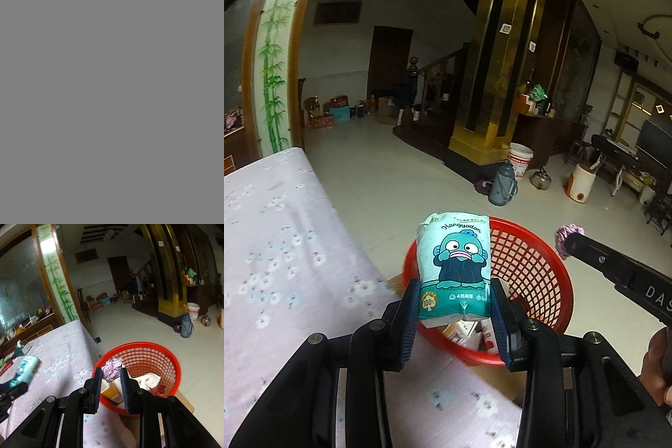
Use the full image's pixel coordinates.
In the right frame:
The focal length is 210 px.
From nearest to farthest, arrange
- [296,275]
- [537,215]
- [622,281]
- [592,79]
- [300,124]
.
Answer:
[622,281] → [296,275] → [300,124] → [537,215] → [592,79]

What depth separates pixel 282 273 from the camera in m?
0.21

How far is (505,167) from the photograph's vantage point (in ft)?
5.39

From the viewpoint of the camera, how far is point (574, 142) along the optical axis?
120.87 inches

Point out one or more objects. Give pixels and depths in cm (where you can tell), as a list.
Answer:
- pale floral cloth (249, 248)
- teal tissue pack (454, 267): 11.0 cm
- thermos (501, 184): 167.8 cm
- red mesh basket (529, 262)

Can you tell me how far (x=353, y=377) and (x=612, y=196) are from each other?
12.254 ft

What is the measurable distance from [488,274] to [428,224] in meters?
0.05

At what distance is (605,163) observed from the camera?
2.87m

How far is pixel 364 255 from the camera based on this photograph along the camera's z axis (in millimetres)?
265

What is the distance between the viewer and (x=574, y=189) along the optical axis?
2.16 meters

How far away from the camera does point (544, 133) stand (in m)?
2.20

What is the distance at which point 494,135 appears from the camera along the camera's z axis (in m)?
1.82

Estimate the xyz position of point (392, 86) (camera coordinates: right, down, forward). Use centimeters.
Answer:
(-82.4, -201.9, 258.1)

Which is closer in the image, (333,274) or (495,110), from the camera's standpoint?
(333,274)

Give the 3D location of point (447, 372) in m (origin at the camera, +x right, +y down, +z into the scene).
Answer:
(-0.002, 0.137, 0.161)

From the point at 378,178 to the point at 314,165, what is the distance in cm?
89.0

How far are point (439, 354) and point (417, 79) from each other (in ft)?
10.29

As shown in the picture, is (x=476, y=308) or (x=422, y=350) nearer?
(x=476, y=308)
